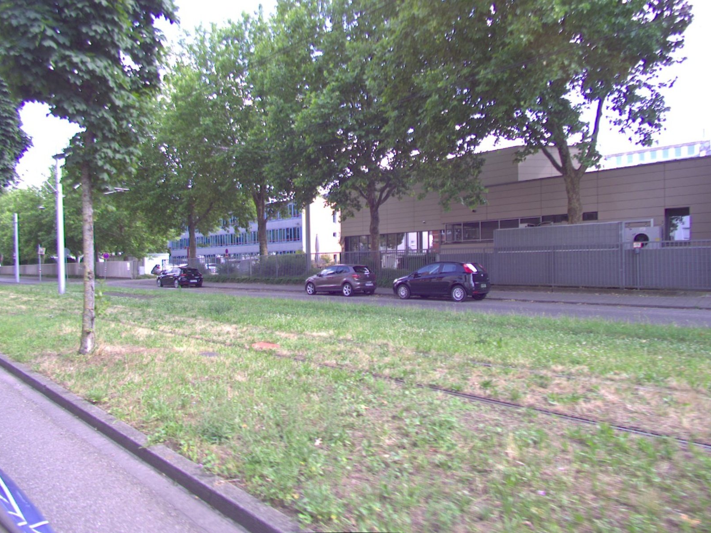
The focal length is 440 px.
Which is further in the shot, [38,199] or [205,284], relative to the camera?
[38,199]

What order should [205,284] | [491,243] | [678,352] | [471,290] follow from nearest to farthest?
1. [678,352]
2. [471,290]
3. [491,243]
4. [205,284]

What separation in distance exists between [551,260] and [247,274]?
2307 cm

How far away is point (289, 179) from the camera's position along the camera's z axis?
26199 millimetres

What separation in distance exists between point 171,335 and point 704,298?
645 inches

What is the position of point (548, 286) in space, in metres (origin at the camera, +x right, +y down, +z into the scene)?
(8.05, 0.81, 18.55)

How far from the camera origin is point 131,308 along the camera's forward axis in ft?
48.9

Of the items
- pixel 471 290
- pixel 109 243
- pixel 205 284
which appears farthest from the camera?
pixel 109 243

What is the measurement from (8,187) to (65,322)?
18.0 feet

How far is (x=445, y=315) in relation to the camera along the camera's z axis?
11.4m

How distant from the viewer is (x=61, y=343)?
27.4 ft

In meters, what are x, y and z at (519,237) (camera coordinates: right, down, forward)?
(7.14, -1.22, 19.27)

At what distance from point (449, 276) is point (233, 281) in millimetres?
21605

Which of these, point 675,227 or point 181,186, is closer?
point 675,227

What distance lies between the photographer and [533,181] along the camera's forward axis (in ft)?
71.5

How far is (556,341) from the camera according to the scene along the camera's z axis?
24.5 ft

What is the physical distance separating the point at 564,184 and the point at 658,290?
6752mm

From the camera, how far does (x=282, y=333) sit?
8838 mm

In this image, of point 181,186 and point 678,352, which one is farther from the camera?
point 181,186

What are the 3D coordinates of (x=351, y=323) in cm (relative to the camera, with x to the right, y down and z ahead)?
(-9, 123, 992)

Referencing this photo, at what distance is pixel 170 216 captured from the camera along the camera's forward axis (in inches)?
1665

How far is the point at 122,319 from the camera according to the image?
40.1 feet

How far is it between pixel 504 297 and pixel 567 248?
351 centimetres
